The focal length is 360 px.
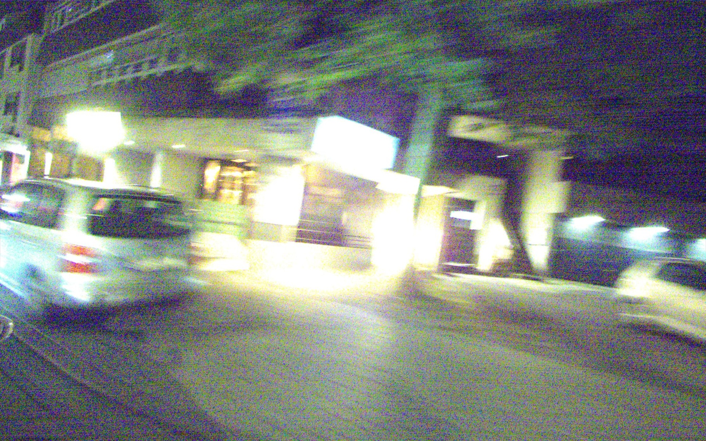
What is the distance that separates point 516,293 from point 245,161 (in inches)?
346

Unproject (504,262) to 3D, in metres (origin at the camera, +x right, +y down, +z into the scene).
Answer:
(5.86, 1.23, 14.22)

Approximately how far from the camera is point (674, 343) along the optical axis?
7.01 metres

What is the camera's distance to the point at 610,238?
14171 millimetres

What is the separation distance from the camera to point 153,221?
491cm

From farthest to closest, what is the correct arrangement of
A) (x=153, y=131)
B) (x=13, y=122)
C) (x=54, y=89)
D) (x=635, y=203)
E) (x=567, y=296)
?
(x=13, y=122) → (x=54, y=89) → (x=635, y=203) → (x=567, y=296) → (x=153, y=131)

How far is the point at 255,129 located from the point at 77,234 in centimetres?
473

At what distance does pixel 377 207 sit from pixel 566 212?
701 cm

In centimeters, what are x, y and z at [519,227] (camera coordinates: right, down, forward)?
(768, -12, 1690)

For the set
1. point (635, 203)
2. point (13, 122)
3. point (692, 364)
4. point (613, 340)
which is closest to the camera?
point (692, 364)

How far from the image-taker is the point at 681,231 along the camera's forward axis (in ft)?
43.2

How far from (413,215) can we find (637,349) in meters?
4.44

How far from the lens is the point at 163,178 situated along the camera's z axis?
11.4 meters

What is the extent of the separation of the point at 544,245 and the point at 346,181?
26.6ft

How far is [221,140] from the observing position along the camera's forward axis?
8453 millimetres

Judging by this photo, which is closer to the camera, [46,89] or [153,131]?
[153,131]

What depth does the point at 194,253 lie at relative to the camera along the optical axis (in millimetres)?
4723

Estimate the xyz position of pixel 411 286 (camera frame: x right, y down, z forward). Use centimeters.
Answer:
(116, 109, 739)

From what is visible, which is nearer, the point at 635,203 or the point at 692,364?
the point at 692,364

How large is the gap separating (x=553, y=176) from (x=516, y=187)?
384 cm

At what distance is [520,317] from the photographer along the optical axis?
7598mm

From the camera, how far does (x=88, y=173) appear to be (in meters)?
16.1
